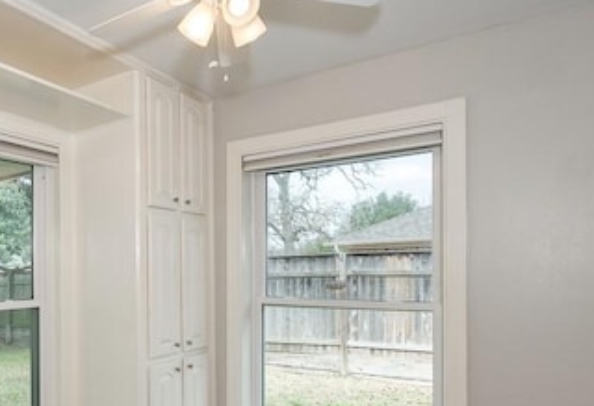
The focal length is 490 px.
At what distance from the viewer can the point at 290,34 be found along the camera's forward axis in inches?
95.2

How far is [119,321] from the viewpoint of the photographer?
7.76 feet

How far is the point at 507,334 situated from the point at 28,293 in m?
2.34

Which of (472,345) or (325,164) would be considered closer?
(472,345)

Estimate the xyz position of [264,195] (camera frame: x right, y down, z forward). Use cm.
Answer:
(-22, -4, 309)

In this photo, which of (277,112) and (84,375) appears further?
(277,112)

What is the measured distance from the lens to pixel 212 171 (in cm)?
306

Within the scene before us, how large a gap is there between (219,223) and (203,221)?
0.35 ft

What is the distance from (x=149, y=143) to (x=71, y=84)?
2.00 feet

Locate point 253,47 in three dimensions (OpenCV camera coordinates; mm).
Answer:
(-238, -735, 2506)

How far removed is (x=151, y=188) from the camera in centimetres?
250

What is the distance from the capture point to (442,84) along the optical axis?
8.60ft

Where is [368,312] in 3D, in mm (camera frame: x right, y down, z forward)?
(368, 609, 2766)

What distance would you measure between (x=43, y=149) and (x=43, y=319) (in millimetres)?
936

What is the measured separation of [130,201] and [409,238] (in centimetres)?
145

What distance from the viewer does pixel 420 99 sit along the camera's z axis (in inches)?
104

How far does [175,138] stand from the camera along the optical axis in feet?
9.06

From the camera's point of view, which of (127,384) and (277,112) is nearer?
(127,384)

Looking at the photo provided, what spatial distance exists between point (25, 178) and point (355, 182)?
1807mm

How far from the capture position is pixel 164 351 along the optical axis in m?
2.47

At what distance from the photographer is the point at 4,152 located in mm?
2261
